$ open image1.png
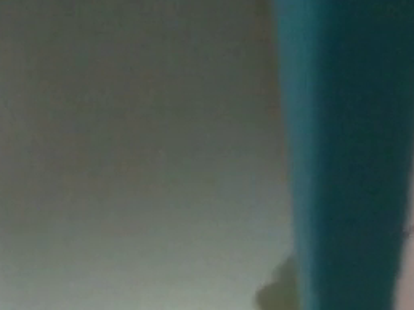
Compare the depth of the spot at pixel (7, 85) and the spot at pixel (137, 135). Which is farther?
spot at pixel (137, 135)

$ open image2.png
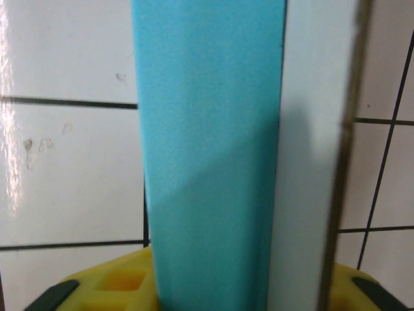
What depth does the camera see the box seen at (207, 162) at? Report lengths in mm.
52

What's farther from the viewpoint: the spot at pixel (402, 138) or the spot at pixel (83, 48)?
spot at pixel (402, 138)

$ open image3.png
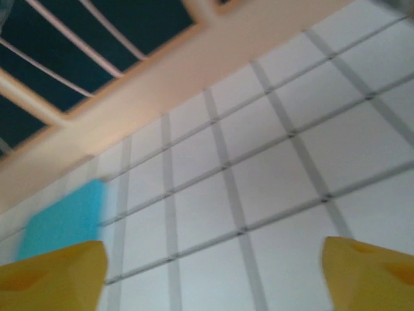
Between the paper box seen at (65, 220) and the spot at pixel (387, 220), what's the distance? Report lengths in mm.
476

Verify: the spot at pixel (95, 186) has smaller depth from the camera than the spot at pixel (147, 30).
no

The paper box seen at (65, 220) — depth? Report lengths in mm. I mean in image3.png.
453

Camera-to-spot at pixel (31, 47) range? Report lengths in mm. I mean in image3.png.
397

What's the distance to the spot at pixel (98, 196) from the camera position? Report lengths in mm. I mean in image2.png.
177

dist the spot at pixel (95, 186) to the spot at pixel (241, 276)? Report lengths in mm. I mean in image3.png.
325

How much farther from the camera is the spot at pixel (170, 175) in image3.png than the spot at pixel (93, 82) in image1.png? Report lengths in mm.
182

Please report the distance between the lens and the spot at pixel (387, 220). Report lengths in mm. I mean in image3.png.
232

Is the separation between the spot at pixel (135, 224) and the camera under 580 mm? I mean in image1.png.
yes

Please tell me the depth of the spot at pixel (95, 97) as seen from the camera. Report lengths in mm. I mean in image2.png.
162

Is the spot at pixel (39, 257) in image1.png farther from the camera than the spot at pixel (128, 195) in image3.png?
no

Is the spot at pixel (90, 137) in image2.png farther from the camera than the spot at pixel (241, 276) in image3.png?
no

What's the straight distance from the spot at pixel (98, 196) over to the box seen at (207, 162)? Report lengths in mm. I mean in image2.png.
148

